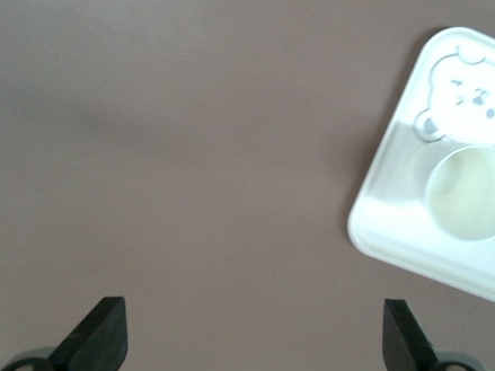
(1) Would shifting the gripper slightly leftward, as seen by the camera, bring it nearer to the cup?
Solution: no
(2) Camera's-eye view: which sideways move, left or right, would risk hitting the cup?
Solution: right
